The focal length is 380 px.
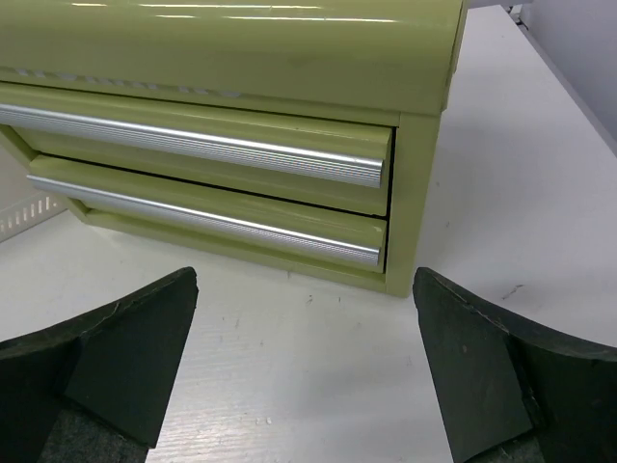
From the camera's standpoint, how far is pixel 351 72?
0.119 meters

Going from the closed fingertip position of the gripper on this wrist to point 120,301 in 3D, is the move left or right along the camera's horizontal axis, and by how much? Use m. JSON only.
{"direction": "left", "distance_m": 0.051}

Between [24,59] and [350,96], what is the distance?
14.6 centimetres

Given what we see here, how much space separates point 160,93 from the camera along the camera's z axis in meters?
0.159

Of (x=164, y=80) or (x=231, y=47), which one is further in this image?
(x=164, y=80)

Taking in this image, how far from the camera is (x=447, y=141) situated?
1.077 ft

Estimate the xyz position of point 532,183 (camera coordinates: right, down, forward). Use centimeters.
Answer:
(16.9, -3.6, 29.3)

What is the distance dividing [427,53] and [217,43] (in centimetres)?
6.9

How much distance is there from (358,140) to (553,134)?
26.4 centimetres

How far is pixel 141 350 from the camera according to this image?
105mm

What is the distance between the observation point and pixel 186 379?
0.234m

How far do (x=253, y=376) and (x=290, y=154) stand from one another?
5.82 inches

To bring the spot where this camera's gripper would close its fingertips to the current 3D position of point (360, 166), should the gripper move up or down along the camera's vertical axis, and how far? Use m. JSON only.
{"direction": "up", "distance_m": 0.042}

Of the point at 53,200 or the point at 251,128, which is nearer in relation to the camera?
the point at 251,128

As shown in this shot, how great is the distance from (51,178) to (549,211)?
34.7 centimetres

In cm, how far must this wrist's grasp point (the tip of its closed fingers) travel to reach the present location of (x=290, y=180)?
5.7

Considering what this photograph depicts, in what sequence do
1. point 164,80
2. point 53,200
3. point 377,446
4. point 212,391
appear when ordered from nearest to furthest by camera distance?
point 164,80
point 377,446
point 212,391
point 53,200

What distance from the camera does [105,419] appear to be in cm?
8.7

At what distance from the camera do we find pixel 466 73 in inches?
14.92

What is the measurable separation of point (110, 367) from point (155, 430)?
3.7 centimetres

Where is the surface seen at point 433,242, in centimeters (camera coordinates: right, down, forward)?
(8.4, 0.9, 27.2)

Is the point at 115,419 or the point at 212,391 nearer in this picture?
the point at 115,419

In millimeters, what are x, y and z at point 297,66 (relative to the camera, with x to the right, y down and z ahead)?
(-6, -53, 123)

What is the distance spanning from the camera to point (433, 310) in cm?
12.5

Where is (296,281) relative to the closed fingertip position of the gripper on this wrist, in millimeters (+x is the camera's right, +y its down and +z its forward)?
(-9, 18, 116)

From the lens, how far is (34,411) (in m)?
0.066

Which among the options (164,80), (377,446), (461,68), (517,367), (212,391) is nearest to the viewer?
(517,367)
